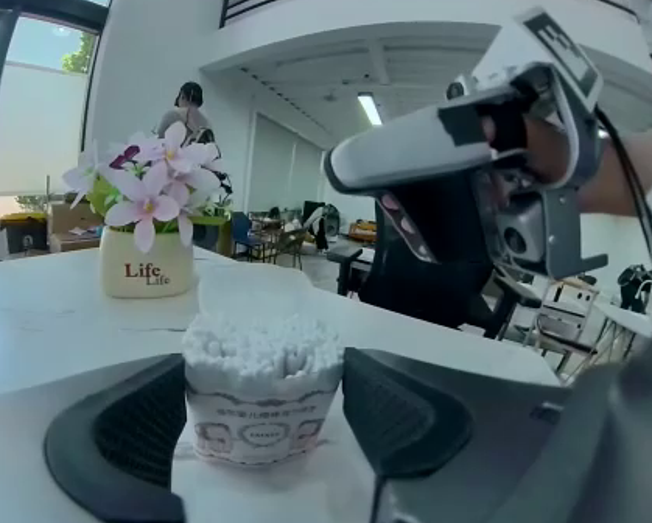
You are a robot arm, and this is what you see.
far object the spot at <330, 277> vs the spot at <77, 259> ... The spot at <330, 277>.
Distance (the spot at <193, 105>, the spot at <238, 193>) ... 186 cm.
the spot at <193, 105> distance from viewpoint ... 125 cm.
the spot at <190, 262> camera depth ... 25 cm.
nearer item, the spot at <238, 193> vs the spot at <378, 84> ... The spot at <378, 84>.
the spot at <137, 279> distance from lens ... 20 cm.
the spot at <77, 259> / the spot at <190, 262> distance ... 21 cm.
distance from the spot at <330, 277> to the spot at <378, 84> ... 248 cm.
